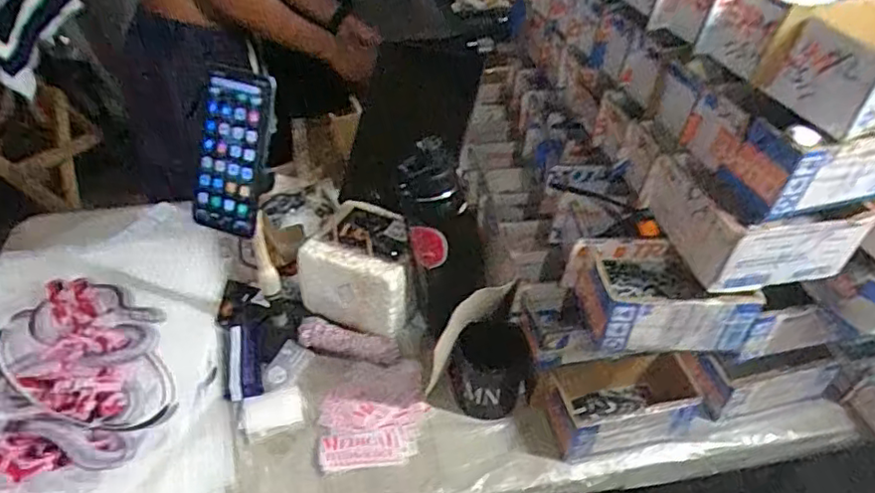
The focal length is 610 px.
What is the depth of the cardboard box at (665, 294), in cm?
62.5
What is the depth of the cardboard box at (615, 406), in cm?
71.1
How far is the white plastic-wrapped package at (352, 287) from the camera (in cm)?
80.4
